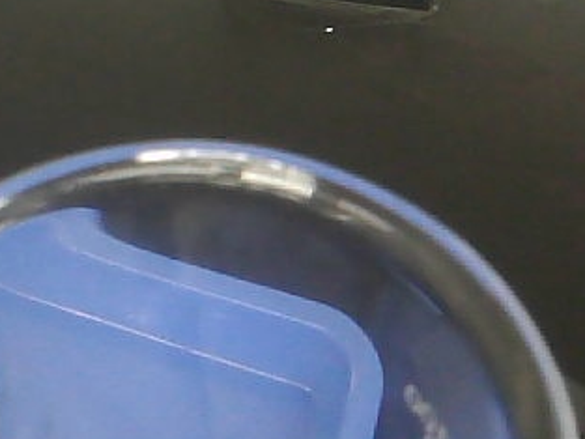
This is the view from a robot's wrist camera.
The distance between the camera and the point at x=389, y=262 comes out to 10.2 centimeters.
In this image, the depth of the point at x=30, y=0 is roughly 62.3 centimeters.
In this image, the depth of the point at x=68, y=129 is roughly 52.2 centimeters.
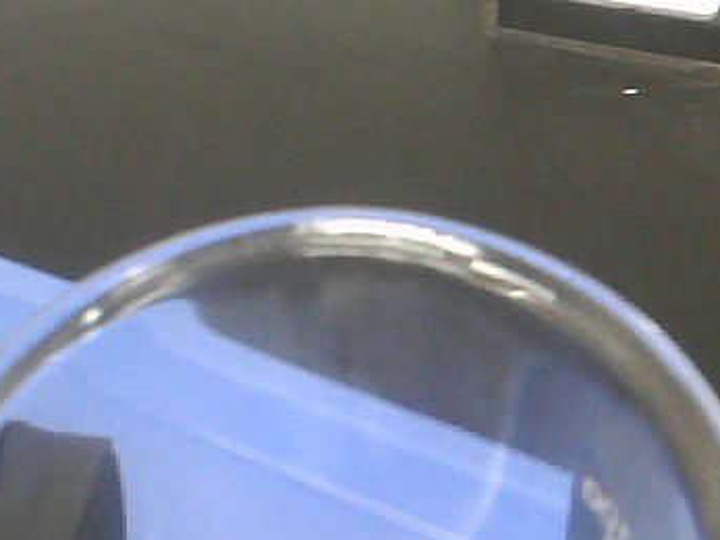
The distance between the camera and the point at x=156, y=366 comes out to 10.5 centimeters.
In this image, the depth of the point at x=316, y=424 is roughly 11.8 centimeters.
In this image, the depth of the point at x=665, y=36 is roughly 56.4 centimeters.
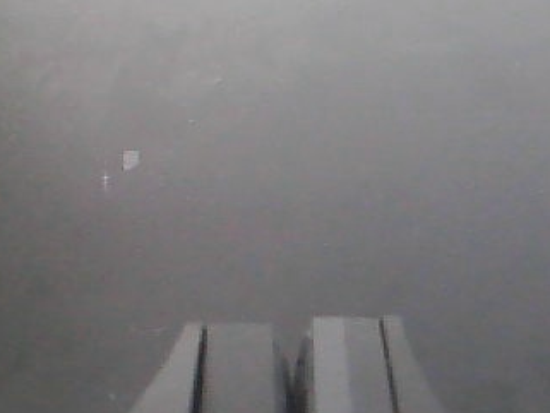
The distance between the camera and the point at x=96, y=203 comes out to 36.8 centimeters.
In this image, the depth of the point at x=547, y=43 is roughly 44.8 centimeters.
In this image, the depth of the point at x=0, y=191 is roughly 38.0 centimeters.
